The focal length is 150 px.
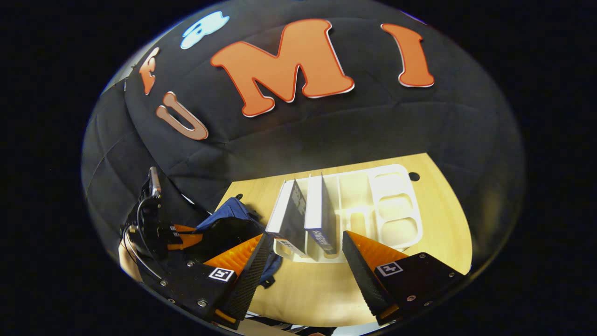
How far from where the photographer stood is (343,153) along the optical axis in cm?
61.0

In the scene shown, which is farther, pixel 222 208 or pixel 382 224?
pixel 222 208

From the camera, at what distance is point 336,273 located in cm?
34.1

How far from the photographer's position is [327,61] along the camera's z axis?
301 mm

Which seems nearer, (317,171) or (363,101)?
(363,101)

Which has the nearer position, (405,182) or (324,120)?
(405,182)

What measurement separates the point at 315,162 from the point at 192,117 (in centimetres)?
57.6

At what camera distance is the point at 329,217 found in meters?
0.337

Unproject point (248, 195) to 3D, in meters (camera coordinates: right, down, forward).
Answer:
(-0.267, 0.140, 0.747)

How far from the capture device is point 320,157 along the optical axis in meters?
0.645

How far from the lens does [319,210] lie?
0.282 m

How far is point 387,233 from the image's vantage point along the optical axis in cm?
26.7

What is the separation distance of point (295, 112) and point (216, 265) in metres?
0.494

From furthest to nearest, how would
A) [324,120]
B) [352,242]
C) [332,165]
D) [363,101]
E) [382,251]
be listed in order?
[332,165]
[324,120]
[363,101]
[352,242]
[382,251]

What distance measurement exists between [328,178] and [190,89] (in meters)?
0.607

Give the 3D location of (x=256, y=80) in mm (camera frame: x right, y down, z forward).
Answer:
(-130, -315, 362)

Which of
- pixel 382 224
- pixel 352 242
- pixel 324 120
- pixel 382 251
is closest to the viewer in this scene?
pixel 382 251

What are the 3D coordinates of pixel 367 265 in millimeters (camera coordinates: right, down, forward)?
(50, 77, 80)

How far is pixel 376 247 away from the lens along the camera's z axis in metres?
0.104

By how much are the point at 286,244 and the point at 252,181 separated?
0.584 m

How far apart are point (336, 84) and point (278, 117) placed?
237mm

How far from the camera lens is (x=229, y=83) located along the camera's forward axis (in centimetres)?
36.4

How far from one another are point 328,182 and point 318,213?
0.562ft
